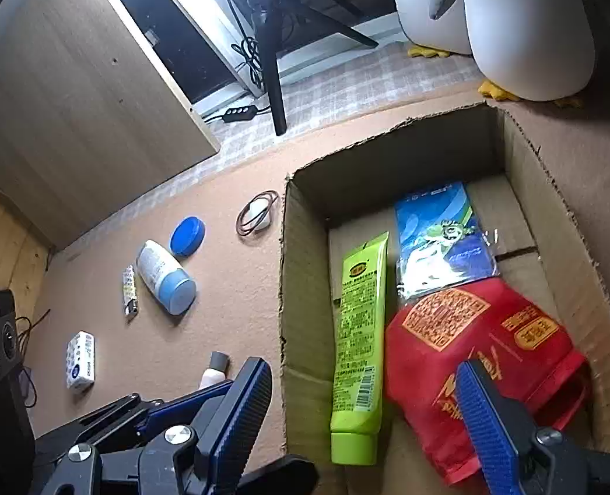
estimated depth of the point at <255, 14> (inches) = 14.3
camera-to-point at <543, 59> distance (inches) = 8.3
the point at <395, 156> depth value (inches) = 10.1
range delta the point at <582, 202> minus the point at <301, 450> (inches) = 1.1
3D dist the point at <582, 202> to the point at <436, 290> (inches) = 5.4
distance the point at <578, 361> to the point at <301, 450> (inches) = 6.1
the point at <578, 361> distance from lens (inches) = 5.3
